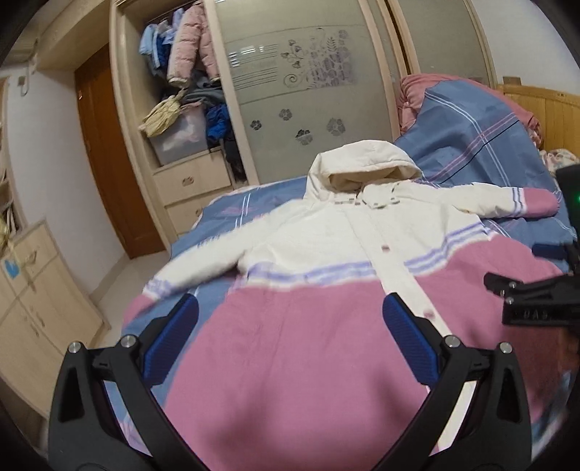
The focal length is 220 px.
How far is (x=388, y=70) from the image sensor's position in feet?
2.72

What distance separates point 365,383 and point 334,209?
41.0 cm

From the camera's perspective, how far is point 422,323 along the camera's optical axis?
0.08 metres

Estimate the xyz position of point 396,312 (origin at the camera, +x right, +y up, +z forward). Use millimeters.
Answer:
(51, -38, 94)

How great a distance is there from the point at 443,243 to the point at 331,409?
0.32 meters

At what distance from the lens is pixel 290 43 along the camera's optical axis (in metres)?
0.76

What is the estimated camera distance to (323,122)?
37.68 inches

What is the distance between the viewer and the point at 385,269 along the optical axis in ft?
1.05

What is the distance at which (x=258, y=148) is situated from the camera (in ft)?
3.25

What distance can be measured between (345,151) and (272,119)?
0.51 metres

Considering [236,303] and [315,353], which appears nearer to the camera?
[315,353]

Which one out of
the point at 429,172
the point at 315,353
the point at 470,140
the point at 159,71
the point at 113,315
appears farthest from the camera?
the point at 113,315

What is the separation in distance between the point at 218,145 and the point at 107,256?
1.50 m

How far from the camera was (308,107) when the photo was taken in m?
0.92

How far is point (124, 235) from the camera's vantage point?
5.383 feet

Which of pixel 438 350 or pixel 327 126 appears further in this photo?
pixel 327 126

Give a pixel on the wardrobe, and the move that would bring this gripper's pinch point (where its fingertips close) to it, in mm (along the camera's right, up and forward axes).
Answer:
[312,94], offset (104, 672, 760)

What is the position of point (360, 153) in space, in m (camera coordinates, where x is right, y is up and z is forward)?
(0.196, 0.221, 0.575)
